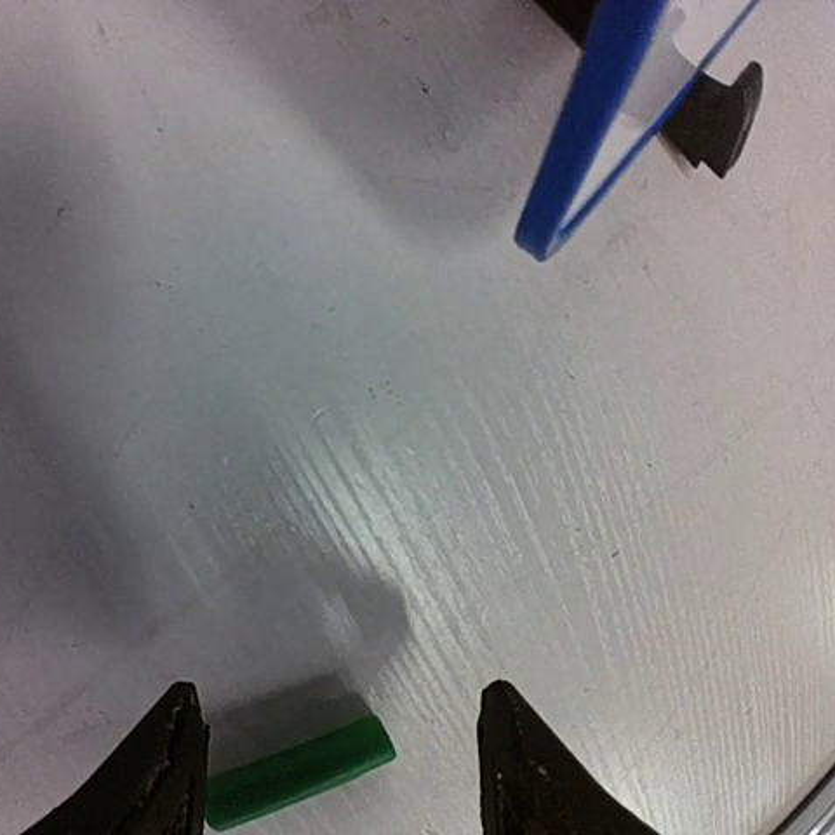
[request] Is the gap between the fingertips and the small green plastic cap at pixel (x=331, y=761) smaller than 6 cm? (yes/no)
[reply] Yes.
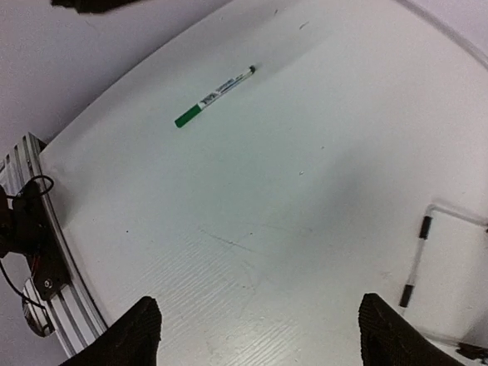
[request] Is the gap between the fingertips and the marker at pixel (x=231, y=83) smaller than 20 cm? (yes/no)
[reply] No.
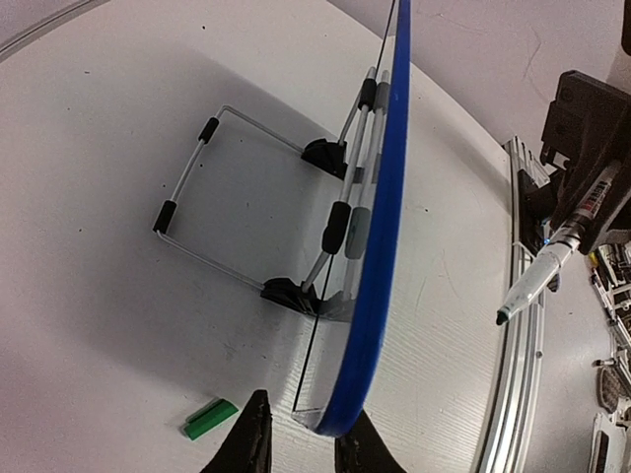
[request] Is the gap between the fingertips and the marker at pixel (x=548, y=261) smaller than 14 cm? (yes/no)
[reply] Yes.
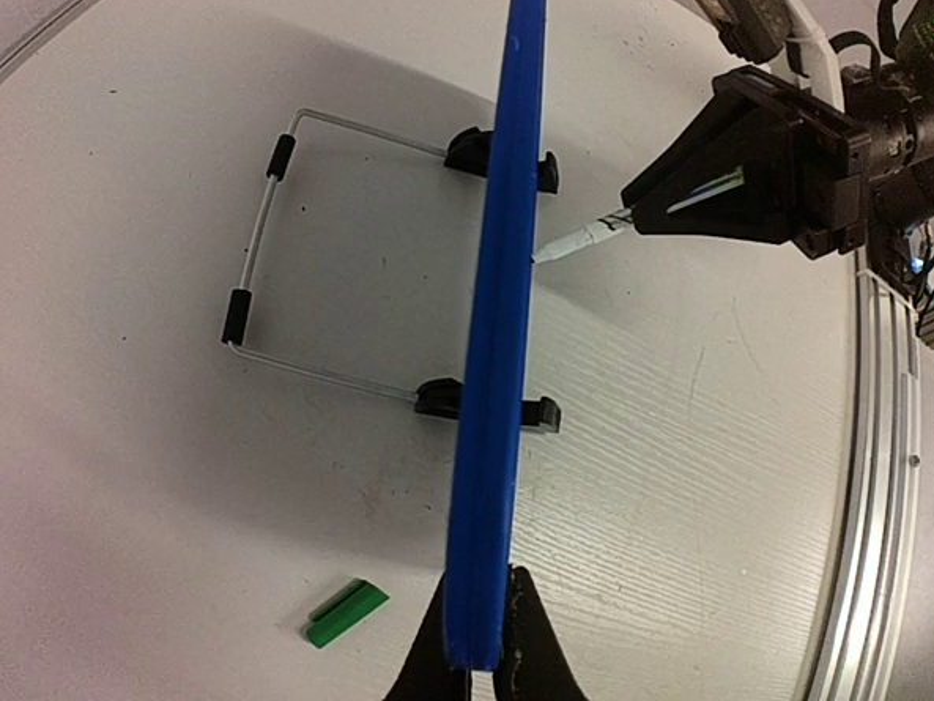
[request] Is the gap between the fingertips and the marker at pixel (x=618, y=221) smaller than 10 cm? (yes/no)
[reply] No.
